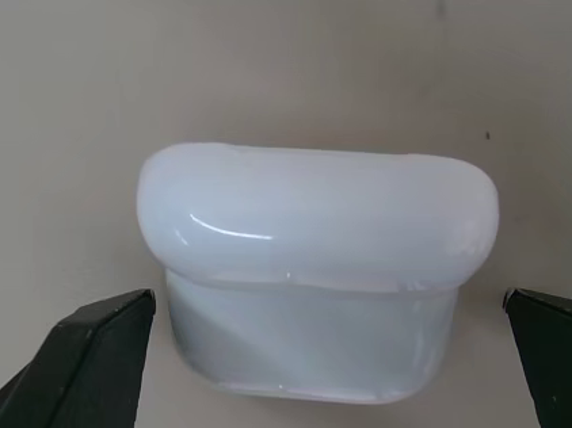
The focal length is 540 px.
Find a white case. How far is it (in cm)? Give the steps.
Location: (315, 287)
Edges: (163, 265), (463, 283)
Apparent span = √((463 - 163)² + (283 - 265)²) = 301 px
Actual span ≈ 4.4 cm
Depth = focal length × actual span / apparent span = 540 × 4.4 / 301 = 7.9 cm
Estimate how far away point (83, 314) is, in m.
0.082
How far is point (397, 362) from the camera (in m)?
0.090
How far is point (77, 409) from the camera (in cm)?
6.7
